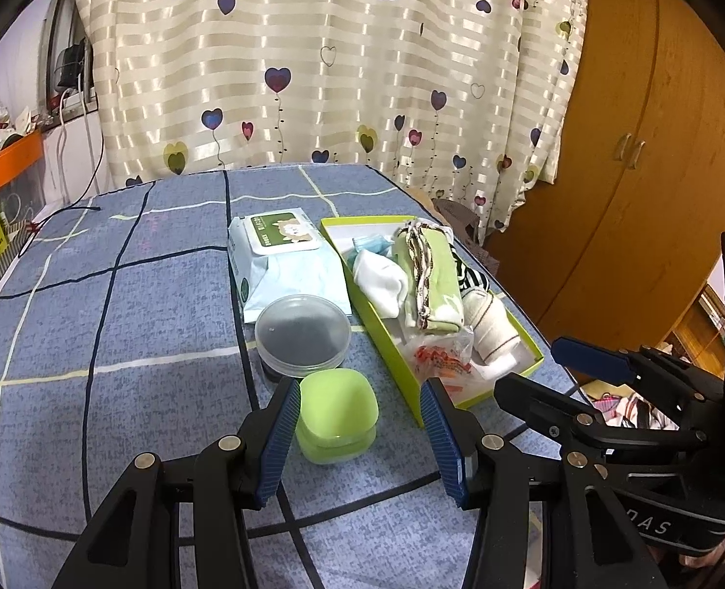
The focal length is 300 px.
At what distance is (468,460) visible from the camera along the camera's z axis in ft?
0.23

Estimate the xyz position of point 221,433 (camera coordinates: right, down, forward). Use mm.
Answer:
(-107, 105, 191)

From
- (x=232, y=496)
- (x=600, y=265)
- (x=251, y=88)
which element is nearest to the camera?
(x=232, y=496)

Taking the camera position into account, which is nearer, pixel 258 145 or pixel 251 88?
pixel 251 88

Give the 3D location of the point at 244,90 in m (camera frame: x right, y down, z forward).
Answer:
(-0.257, -0.457, 0.513)

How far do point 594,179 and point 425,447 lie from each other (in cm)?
98.6

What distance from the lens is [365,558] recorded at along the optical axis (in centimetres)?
14.1

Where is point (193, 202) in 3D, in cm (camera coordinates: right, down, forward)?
(-29.1, -16.4, 44.2)

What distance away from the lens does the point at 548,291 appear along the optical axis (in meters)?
0.95

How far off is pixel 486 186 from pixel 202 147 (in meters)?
0.88

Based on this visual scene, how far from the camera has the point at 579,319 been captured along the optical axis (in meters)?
0.85

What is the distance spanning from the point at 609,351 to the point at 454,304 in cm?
15.0

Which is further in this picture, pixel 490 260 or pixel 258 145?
pixel 490 260

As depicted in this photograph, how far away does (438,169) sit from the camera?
914 mm

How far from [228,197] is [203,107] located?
0.24 metres

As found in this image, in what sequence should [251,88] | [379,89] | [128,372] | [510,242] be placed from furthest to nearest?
1. [510,242]
2. [379,89]
3. [251,88]
4. [128,372]

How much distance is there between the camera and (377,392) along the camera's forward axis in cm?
24.8

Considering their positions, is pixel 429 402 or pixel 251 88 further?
pixel 251 88

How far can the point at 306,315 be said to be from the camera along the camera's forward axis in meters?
0.23

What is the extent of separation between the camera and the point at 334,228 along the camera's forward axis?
0.40 meters

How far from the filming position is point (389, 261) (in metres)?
0.28

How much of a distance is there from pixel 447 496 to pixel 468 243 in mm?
863

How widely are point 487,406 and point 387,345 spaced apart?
116 mm
